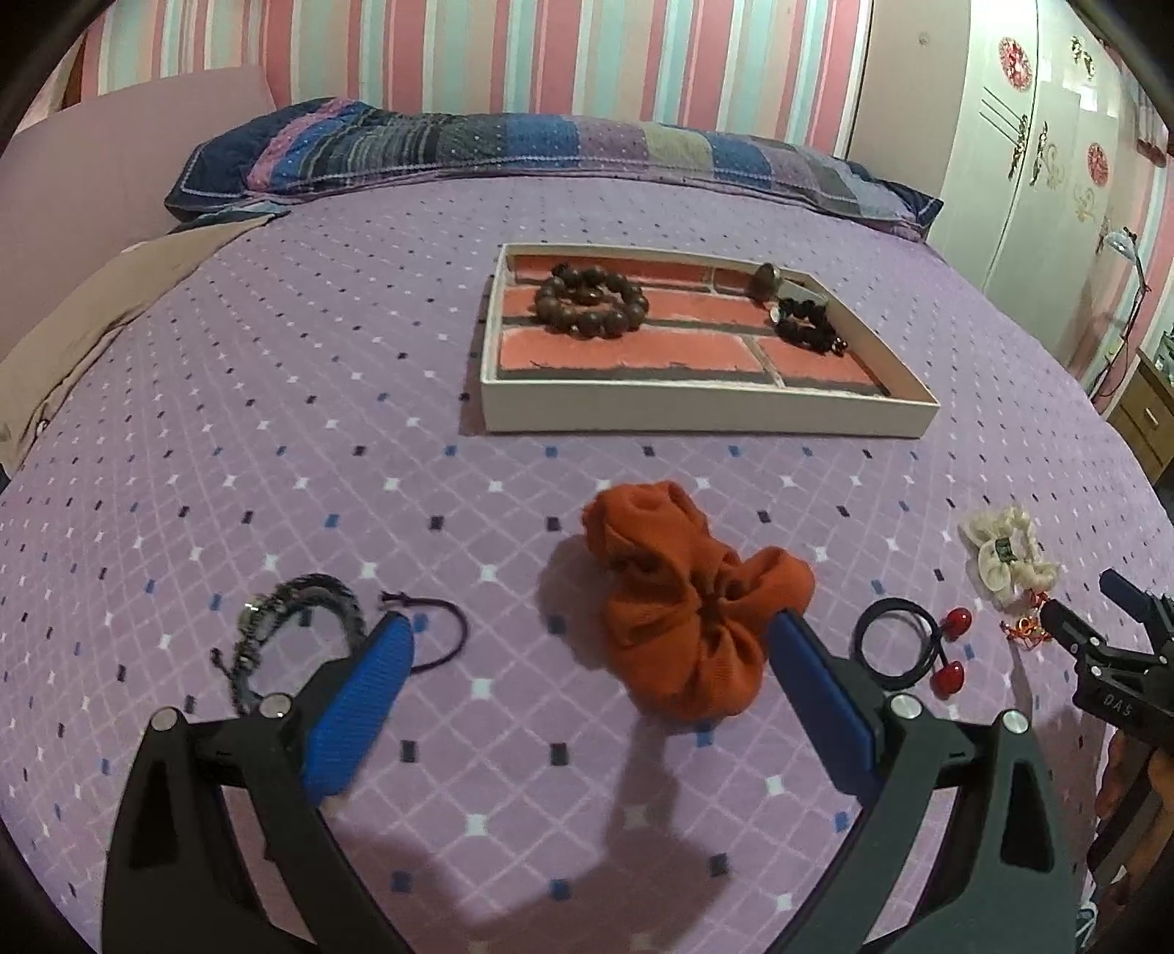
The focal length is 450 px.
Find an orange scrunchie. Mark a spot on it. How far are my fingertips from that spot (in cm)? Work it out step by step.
Where the fingertips would meet: at (586, 599), depth ≈ 13.1 cm
Orange scrunchie: at (687, 614), depth ≈ 14.9 cm
Ahead = object depth - fingertip depth = 14.9 - 13.1 = 1.8 cm
Right of the fingertips ≈ 3.5 cm
Down from the fingertips ≈ 1.1 cm
Distance = √(ahead² + right² + down²) = √(1.8² + 3.5² + 1.1²) = 4.1 cm
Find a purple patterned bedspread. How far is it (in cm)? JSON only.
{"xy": [283, 419], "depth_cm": 24.1}
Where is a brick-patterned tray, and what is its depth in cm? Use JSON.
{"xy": [706, 362], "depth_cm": 31.9}
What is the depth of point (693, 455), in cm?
24.9
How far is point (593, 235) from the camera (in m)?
0.511
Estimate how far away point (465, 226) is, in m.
0.535
